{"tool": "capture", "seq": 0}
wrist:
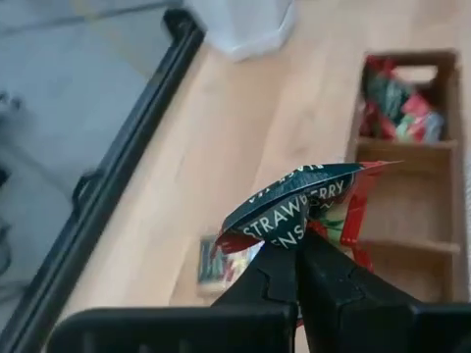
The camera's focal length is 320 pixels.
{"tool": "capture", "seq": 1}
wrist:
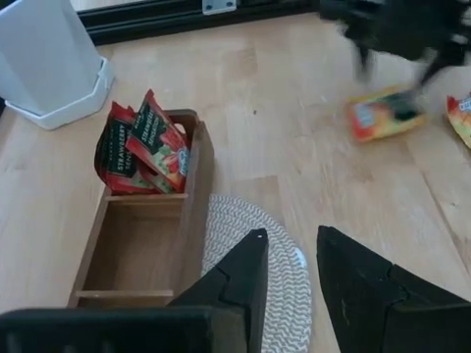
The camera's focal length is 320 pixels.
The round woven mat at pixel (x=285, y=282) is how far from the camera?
The range from the camera to the round woven mat at pixel (x=285, y=282) is 25.6 cm.
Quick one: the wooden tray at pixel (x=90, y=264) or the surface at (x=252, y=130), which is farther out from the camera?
Ranking the surface at (x=252, y=130) and the wooden tray at pixel (x=90, y=264) by depth, the farther comes out as the surface at (x=252, y=130).
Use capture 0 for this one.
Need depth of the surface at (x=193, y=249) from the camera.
From the look of it, the surface at (x=193, y=249) is 30.0 cm from the camera.
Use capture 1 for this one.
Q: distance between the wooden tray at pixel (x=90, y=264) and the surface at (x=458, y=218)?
Measured in 3D, the distance from the wooden tray at pixel (x=90, y=264) to the surface at (x=458, y=218) is 30.3 cm.
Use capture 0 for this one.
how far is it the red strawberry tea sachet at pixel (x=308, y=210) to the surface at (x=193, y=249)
Going straight from the red strawberry tea sachet at pixel (x=308, y=210) to the surface at (x=193, y=249) covers 22.1 cm.
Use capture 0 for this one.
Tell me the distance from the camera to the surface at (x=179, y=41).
The distance between the lens and the surface at (x=179, y=41) is 53.9 cm.
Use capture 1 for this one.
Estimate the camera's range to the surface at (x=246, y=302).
Seen from the camera, the surface at (x=246, y=302) lies at a depth of 6.0 cm.
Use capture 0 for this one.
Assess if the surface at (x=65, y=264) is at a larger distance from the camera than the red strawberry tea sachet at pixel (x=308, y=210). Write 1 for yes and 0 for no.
1
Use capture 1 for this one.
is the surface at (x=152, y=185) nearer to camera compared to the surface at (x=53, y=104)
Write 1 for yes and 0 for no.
1
